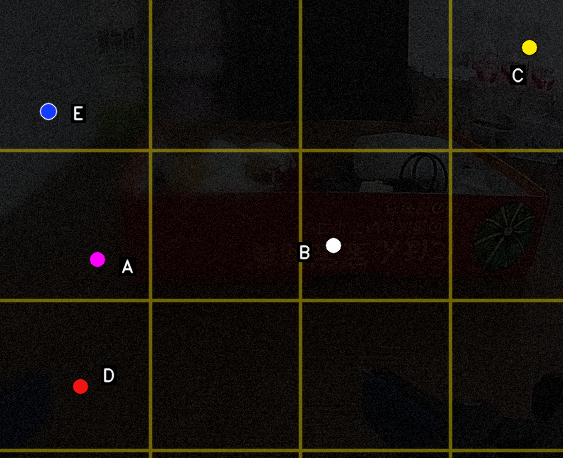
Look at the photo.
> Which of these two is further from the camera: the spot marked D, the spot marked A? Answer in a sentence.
Depth comparison of the spot marked D and the spot marked A: the farther is the spot marked A.
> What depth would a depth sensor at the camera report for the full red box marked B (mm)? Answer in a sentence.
Measured from the camera, the full red box marked B is 344 mm away.
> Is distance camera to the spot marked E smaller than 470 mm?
no
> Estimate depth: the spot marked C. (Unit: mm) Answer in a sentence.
The camera depth at the spot marked C is 760 mm.
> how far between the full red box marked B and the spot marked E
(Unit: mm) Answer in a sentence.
The estimated distance from the spot marked E to the full red box marked B is 707 mm.
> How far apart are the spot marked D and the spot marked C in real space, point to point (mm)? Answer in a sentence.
Between the spot marked D and the spot marked C, the distance is 865 mm.
